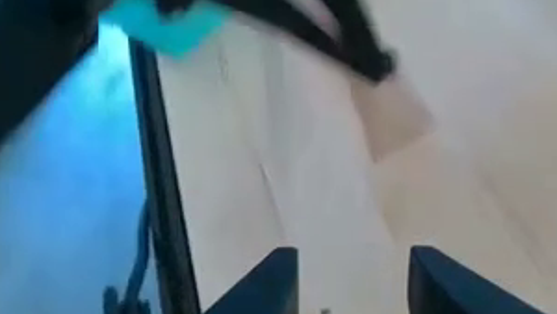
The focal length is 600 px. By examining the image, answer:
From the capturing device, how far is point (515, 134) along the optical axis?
22.2 centimetres

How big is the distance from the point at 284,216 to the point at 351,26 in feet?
0.338

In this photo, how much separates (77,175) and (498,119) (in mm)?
2019

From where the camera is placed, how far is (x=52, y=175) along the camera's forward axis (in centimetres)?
219.1

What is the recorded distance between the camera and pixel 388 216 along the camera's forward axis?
23.6cm

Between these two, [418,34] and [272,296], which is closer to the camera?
[272,296]

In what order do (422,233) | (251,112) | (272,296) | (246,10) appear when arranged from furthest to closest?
(251,112) → (422,233) → (246,10) → (272,296)

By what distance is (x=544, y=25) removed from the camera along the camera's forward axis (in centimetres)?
24.1

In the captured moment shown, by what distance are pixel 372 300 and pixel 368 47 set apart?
0.301 feet

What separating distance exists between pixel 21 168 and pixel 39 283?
649mm

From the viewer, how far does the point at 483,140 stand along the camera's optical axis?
0.229 metres

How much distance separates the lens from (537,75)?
0.231 m

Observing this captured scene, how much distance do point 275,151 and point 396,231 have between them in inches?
3.39

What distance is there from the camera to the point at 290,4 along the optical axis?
188 mm

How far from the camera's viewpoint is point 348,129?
0.275 m

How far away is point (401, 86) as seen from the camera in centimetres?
26.9

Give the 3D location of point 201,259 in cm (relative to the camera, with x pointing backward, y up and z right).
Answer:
(-28.7, -4.9, -3.6)

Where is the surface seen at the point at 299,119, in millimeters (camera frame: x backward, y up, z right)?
(-298, 18, 11)

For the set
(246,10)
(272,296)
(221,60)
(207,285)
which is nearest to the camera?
(272,296)

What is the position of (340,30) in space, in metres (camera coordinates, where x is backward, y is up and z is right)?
(-0.196, 0.041, 0.021)

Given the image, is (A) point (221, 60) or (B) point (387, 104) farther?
(A) point (221, 60)

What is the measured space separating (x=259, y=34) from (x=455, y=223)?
187mm
